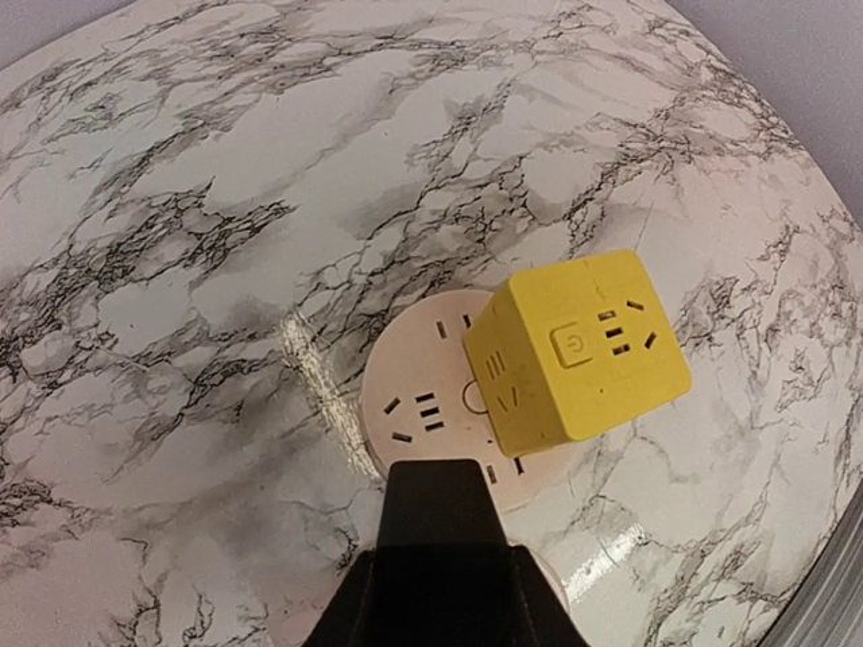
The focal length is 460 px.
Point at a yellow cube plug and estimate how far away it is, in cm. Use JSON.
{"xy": [573, 349], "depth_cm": 14.0}
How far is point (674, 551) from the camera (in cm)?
21.2
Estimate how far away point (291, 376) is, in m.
0.210
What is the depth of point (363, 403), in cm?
18.4
